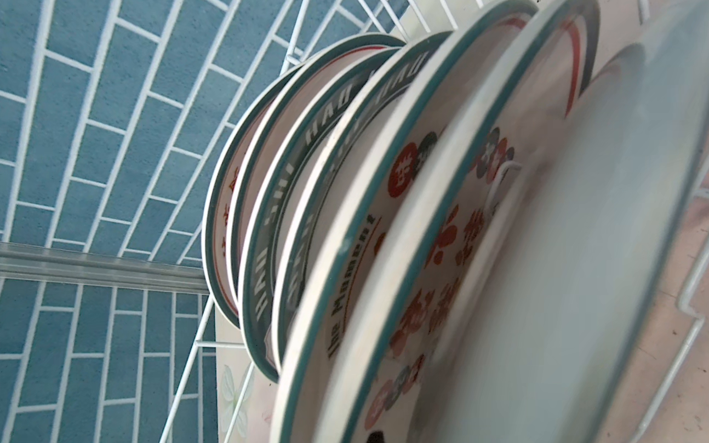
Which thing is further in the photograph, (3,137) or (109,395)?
(109,395)

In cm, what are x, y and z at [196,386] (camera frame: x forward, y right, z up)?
(60.9, -23.9, -24.0)

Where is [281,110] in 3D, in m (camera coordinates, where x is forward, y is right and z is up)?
(0.172, -0.031, 0.045)

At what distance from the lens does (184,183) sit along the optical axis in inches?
21.43

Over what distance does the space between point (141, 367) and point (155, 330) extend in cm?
5.7

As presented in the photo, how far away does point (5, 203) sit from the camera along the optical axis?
0.513 m

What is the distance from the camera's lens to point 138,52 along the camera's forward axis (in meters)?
0.405

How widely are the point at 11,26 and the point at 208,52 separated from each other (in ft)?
0.489

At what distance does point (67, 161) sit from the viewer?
19.04 inches

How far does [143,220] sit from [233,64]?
0.910 feet

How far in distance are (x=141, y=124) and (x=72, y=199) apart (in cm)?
15.1

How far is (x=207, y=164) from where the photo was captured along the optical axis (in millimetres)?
529

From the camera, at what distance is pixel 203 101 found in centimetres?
45.8

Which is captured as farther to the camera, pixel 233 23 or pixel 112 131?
pixel 112 131

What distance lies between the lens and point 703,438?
139 millimetres

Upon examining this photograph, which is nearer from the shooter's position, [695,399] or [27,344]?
[695,399]

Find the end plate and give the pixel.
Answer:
(578, 273)

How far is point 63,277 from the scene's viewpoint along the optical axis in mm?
592
